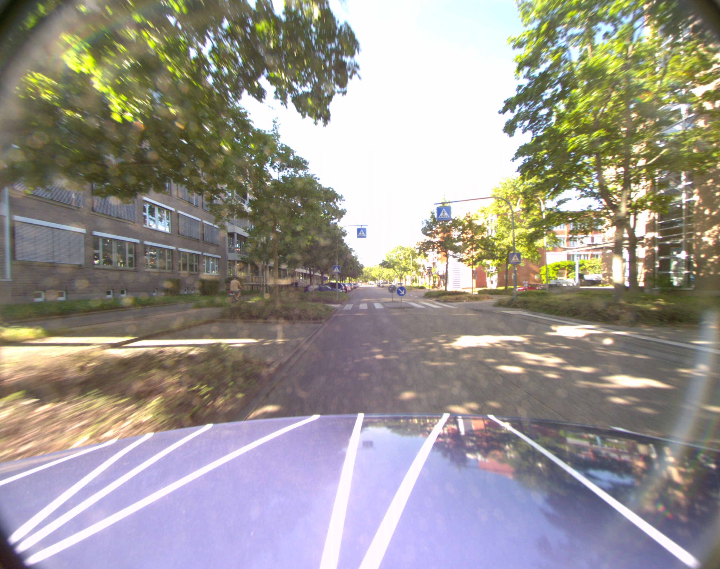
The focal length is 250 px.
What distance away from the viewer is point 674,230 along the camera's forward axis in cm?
1567

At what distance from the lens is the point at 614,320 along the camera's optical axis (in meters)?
8.02

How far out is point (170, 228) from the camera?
75.9ft

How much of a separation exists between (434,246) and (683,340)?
2275cm

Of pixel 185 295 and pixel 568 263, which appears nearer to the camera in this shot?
pixel 185 295

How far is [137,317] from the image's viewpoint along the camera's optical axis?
35.8 feet

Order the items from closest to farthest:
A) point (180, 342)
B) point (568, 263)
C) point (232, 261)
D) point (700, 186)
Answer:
point (180, 342), point (700, 186), point (232, 261), point (568, 263)

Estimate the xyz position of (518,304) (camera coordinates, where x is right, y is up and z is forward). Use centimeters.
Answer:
(808, -87, 1297)

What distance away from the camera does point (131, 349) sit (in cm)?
628

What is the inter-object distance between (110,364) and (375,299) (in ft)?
61.5

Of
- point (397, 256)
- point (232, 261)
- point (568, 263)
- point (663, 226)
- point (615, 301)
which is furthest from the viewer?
point (397, 256)

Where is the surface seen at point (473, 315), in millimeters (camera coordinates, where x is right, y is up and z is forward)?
(5225, -1294, 11810)

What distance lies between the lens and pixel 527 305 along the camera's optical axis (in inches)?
492

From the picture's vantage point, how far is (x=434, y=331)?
798 cm

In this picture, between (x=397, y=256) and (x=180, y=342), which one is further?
(x=397, y=256)

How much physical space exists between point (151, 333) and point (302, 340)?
15.6 ft

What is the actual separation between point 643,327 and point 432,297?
1636cm

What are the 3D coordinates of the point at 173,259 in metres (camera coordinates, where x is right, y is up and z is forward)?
(-17.33, 2.52, 23.31)

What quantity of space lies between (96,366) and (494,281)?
5363 centimetres

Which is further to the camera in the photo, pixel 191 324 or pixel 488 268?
pixel 488 268

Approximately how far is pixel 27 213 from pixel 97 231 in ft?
11.5

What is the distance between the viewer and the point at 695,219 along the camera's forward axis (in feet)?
44.6

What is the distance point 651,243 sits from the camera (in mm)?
15781
